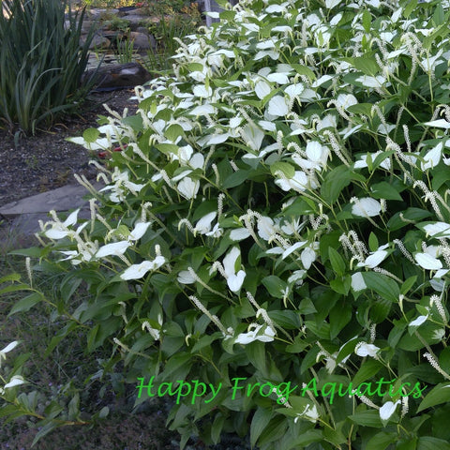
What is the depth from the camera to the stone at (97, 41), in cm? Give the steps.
Edges: (83, 42), (109, 40)
Real size across the view ~ 35.9 cm
Size in the image = sqrt((109 - 83)**2 + (42 - 40)**2) = 26 px
Focal length ~ 630 px
Depth = focal length * real size / size in the image = 630 * 35.9 / 26 = 869.9 cm
